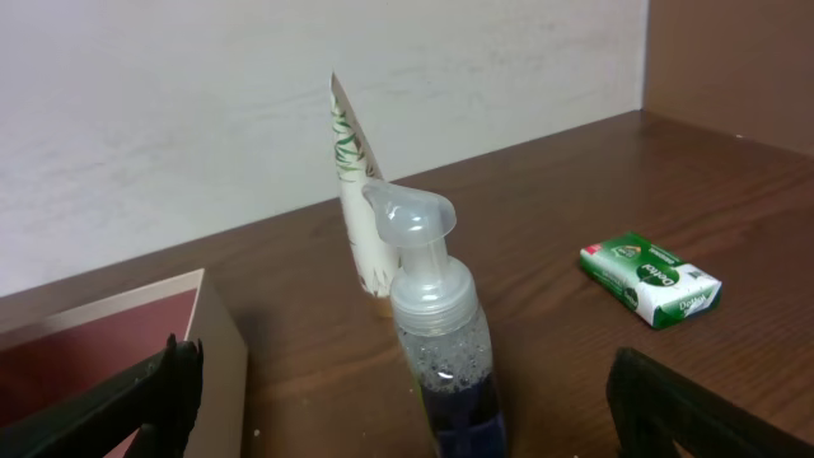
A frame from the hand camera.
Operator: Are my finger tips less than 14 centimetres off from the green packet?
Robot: no
